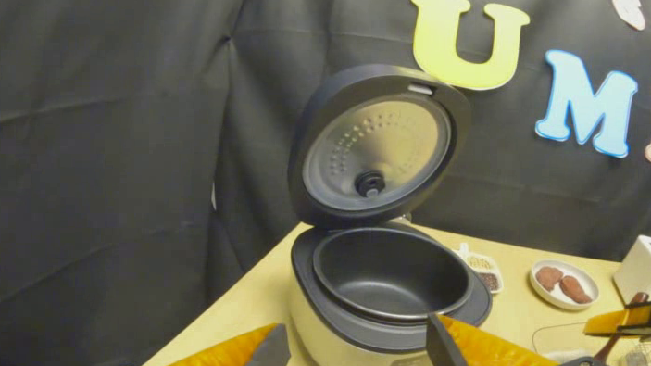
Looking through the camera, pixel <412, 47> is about 0.742 meters away.
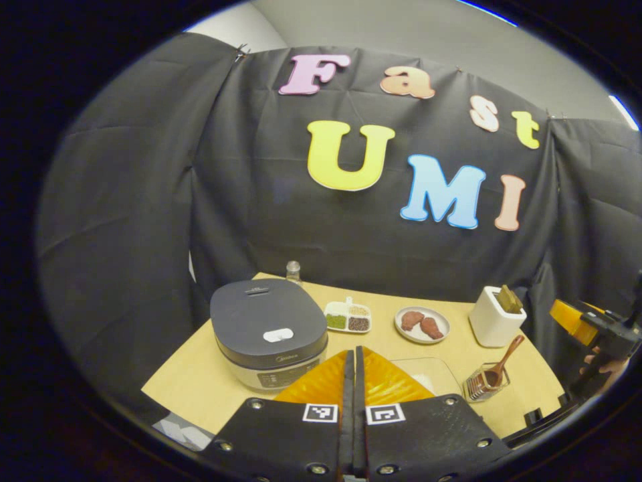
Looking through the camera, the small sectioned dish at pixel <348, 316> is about 0.704 meters away.
